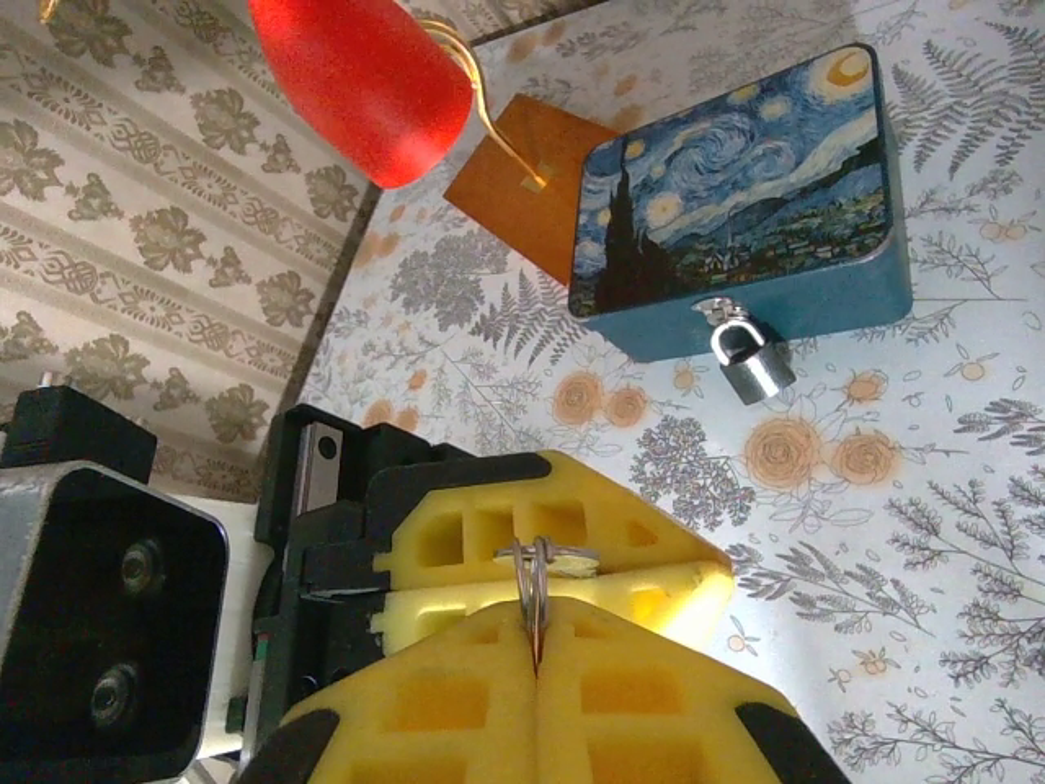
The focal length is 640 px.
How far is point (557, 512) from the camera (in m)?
0.127
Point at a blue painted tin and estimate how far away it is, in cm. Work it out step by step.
Location: (756, 196)
Opposite edges: (575, 234), (896, 179)
Apparent span = √((896 − 575)² + (234 − 179)²) = 326 px
True span ≈ 17.6 cm
Depth = focal length × true span ÷ apparent span = 640 × 17.6 ÷ 326 = 34.6 cm
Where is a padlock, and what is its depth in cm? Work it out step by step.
Location: (756, 374)
Opposite edges: (723, 324), (773, 394)
Apparent span = √((773 − 723)² + (394 − 324)²) = 86 px
True span ≈ 4.8 cm
Depth = focal length × true span ÷ apparent span = 640 × 4.8 ÷ 86 = 35.7 cm
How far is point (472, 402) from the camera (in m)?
0.514
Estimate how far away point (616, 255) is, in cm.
37.4
